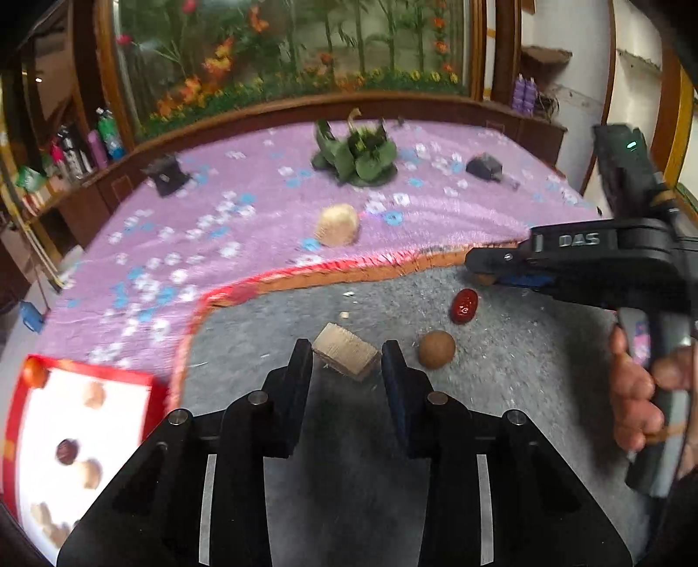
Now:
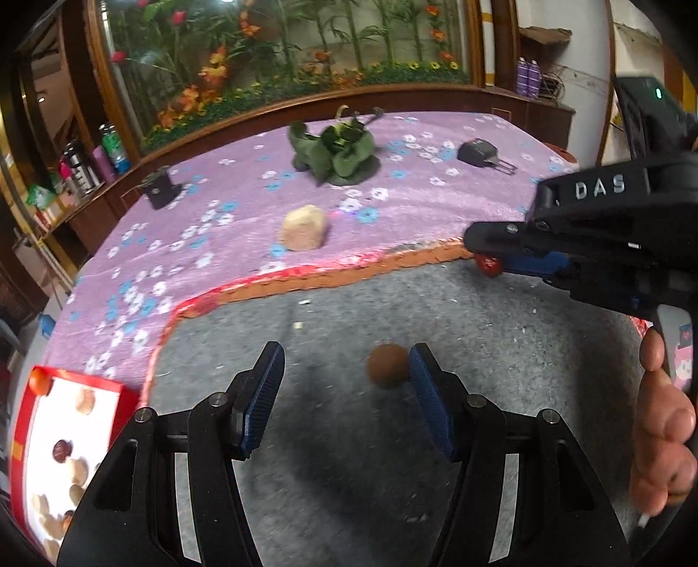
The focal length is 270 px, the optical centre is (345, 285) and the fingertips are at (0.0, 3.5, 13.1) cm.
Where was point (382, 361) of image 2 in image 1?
[434, 346]
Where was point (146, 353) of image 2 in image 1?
[170, 343]
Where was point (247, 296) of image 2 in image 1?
[289, 287]
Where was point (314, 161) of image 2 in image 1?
[339, 162]
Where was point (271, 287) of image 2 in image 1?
[313, 278]
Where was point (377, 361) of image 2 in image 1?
[429, 346]
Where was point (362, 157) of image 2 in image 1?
[385, 163]
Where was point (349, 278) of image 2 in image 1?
[388, 273]
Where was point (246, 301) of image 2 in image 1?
[288, 291]
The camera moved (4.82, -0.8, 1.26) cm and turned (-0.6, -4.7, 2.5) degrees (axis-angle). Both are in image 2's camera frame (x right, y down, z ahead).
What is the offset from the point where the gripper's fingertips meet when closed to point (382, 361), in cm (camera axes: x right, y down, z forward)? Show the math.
Same point in image 1: (434, 346)
Lens distortion: small
With the camera's turn undone = (434, 346) rotated by (0.6, 4.7, -2.5) degrees = (462, 340)
Parallax in x = 462 - 382 = 80 px
Pixels from centre = 462 - 345 = 117 px
Depth = (focal length * move right - pixels from centre * move ahead) / parallax = (270 * 4.82 - 117 * 1.26) / 80 = (1301.4 - 147.42) / 80 = 1153.98 / 80 = 14.4 cm
Right of the camera = (x - centre x) * depth / focal length = (382 - 345) * 14.4 / 270 = 2.0 cm
Down from the camera = (y - centre y) * depth / focal length = (361 - 285) * 14.4 / 270 = 4.1 cm
Offset = (right, down, depth) - fingertips = (2.0, 4.1, 14.4) - (0.0, 3.5, 13.1) = (2.0, 0.6, 1.3) cm
Would the fingertips close on that exact spot? maybe
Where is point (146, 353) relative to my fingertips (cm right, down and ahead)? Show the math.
Same point in image 1: (170, 343)
Lens distortion: too large to triangulate
Depth by eye: about 18.5 cm
Right of the camera: about -17.6 cm
Down from the camera: about 6.0 cm
Offset = (right, down, depth) - fingertips = (-17.6, 6.0, 18.5) - (0.0, 3.5, 13.1) = (-17.6, 2.5, 5.4) cm
Would the fingertips close on that exact spot? no
